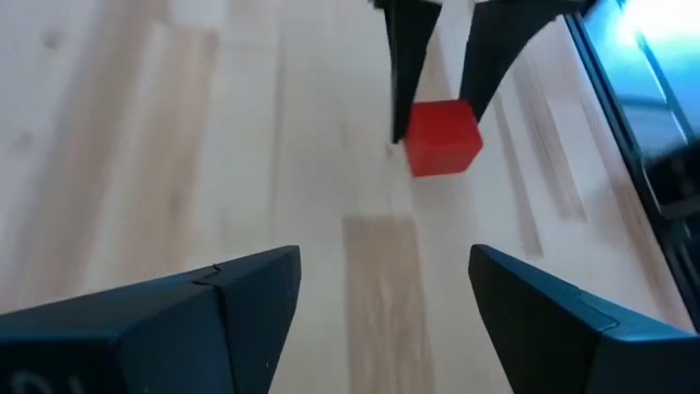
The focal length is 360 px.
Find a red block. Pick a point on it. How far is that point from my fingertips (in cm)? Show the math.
Where the fingertips would meet: at (386, 263), depth ≈ 11.0 cm
Red block: at (443, 142), depth ≈ 18.2 cm
Ahead = object depth − fingertip depth = 18.2 − 11.0 = 7.2 cm
Right of the fingertips ≈ 3.6 cm
Down from the fingertips ≈ -4.9 cm
Distance = √(ahead² + right² + down²) = √(7.2² + 3.6² + (-4.9)²) = 9.4 cm
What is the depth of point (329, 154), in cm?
23.3
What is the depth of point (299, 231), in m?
0.208
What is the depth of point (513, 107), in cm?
28.3
